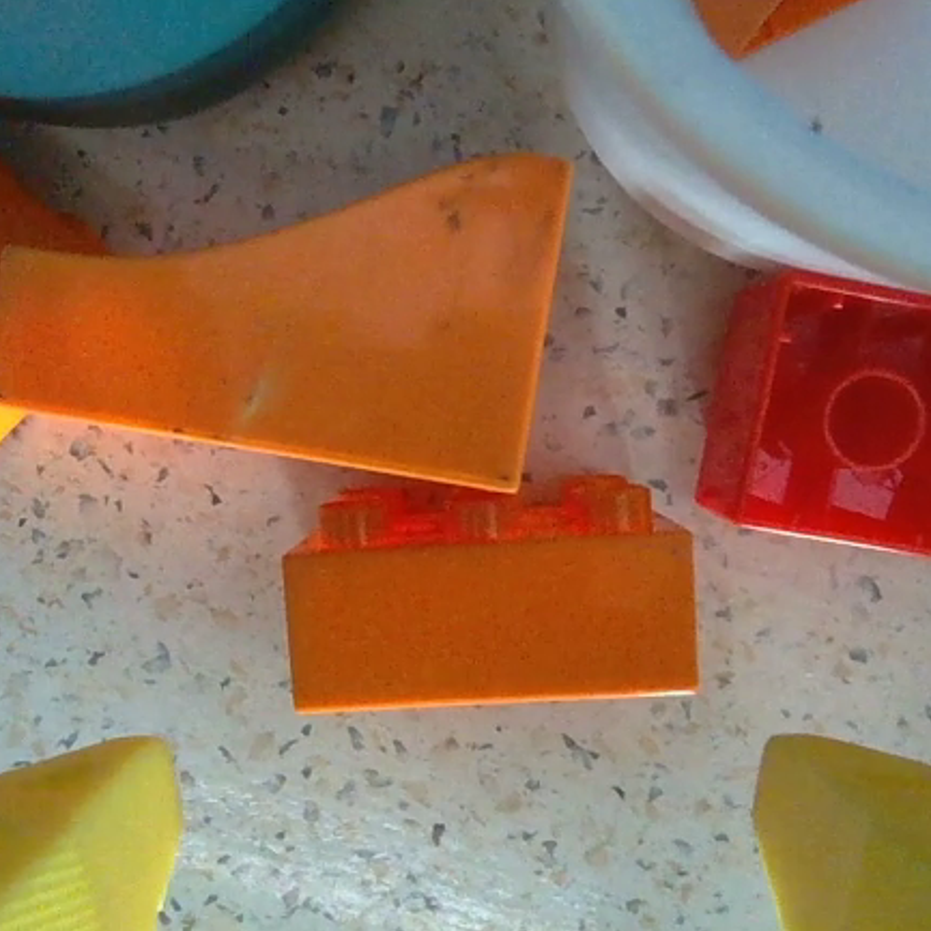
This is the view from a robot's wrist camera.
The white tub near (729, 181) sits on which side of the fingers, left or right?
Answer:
Right, as far as I can tell.
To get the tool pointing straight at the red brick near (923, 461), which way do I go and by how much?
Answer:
Adjust 5.8 centimeters to the right and 2.6 centimeters up.
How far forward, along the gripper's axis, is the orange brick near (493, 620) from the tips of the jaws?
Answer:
1.2 centimeters.
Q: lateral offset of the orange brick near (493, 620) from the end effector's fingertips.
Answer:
0.3 centimeters to the right, more or less.
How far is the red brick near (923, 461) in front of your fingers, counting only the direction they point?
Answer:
2.7 centimeters.
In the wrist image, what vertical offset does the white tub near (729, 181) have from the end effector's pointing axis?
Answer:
Roughly 6.4 centimeters up.
